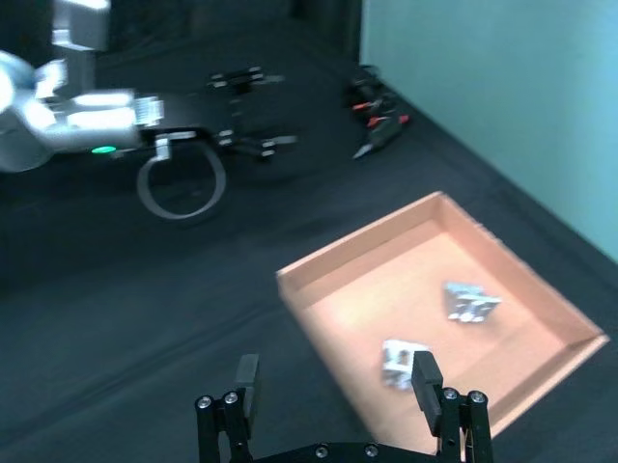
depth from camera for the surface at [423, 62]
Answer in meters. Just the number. 0.872
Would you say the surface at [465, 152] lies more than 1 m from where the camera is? no
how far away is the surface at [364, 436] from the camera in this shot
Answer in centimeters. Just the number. 29.6
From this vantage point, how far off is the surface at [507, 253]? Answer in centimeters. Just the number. 36.5
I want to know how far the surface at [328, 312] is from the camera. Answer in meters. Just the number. 0.363
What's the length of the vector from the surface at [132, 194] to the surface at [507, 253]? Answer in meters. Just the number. 0.418
